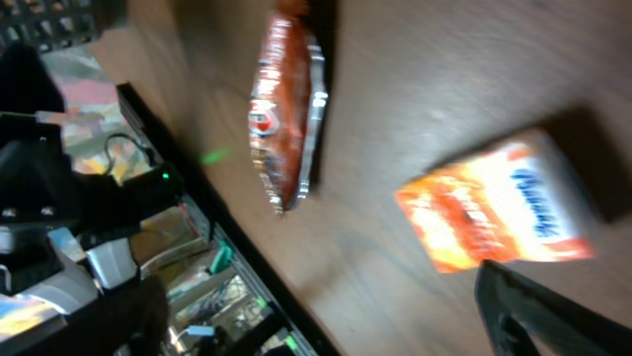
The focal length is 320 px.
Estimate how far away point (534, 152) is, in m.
0.13
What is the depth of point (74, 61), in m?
0.79
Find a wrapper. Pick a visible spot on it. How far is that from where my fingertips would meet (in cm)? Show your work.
Where the fingertips would meet: at (312, 294), depth ≈ 9.5 cm
Wrapper: at (288, 100), depth ≈ 21.4 cm
Ahead = object depth − fingertip depth = 21.4 − 9.5 = 11.9 cm
Right of the fingertips ≈ -1.6 cm
Down from the fingertips ≈ -8.6 cm
Total distance = √(ahead² + right² + down²) = √(11.9² + (-1.6)² + (-8.6)²) = 14.8 cm
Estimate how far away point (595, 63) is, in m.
0.12
